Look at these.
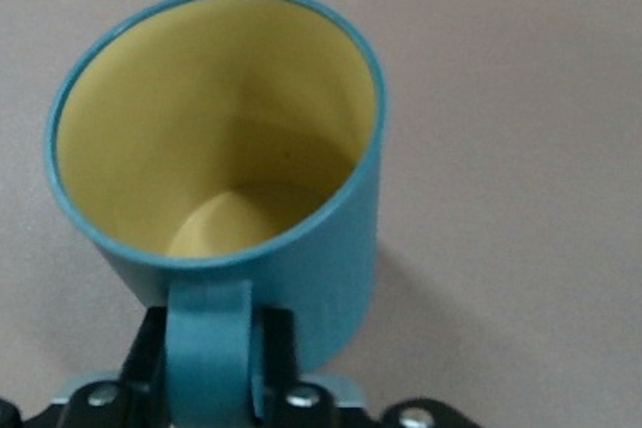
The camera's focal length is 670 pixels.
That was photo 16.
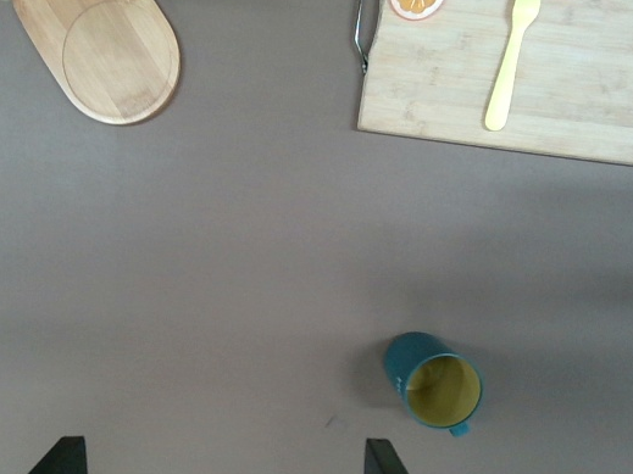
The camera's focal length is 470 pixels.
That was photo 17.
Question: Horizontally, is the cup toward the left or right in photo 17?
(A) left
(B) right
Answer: B

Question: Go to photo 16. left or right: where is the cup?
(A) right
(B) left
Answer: B

